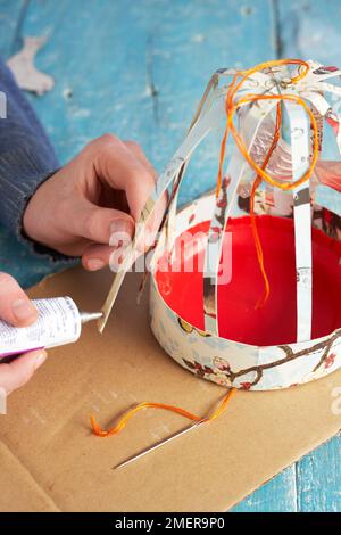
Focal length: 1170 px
Q: What's the depth to the sewing needle at (158, 444) (m)?
A: approx. 0.611 metres
Q: What depth does the camera see the surface at (117, 159) at (m)?
A: approx. 0.666 metres
Q: Is the surface at (180, 123) or is the surface at (83, 359) the farther one from the camera?
A: the surface at (180, 123)
Q: What is the depth value of the surface at (0, 373) (m)?
A: approx. 0.590 metres
